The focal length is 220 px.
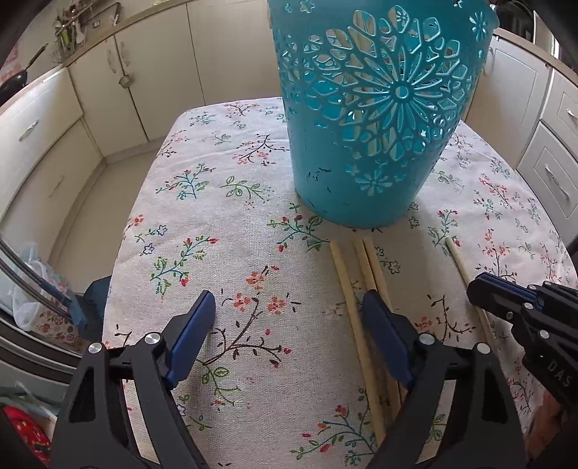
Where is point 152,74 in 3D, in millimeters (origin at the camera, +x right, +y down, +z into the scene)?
(-613, -727, 670)

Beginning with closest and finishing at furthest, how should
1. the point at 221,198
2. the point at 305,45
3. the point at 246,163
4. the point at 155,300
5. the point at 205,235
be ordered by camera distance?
1. the point at 305,45
2. the point at 155,300
3. the point at 205,235
4. the point at 221,198
5. the point at 246,163

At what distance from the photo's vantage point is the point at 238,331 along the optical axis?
0.362 feet

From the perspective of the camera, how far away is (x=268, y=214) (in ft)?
0.52

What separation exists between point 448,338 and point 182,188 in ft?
0.76

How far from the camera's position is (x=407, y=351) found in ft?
0.21

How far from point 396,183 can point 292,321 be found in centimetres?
9.6

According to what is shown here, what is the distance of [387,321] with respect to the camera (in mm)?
83

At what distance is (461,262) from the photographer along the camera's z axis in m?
0.13

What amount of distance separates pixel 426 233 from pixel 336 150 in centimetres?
10.0

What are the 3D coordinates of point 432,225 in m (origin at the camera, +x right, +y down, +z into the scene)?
(0.115, -0.007, 0.150)

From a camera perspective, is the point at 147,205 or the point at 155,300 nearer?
the point at 155,300

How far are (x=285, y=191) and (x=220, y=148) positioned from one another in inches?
3.72

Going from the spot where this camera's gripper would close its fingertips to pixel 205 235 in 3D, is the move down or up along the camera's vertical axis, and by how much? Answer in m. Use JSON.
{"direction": "up", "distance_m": 0.034}

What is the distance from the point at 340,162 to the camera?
11.0cm

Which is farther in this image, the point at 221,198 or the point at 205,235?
the point at 221,198

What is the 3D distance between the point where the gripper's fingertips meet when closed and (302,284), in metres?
0.01

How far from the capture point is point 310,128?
10.6 centimetres

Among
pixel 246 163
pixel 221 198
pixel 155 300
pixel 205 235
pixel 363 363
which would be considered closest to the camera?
pixel 363 363

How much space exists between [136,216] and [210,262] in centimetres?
9.1

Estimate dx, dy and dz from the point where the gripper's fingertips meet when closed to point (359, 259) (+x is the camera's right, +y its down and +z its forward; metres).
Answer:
(0.046, -0.019, 0.005)

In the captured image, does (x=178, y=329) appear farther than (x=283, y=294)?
No

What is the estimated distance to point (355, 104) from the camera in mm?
79

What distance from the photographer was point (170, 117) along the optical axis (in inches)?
34.67

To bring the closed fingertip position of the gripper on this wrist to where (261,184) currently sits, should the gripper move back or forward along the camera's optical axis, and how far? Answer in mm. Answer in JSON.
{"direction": "forward", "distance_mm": 46}

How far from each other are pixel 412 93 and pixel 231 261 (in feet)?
0.44

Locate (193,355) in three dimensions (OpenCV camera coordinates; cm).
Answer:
(-4.0, 5.1, 7.8)
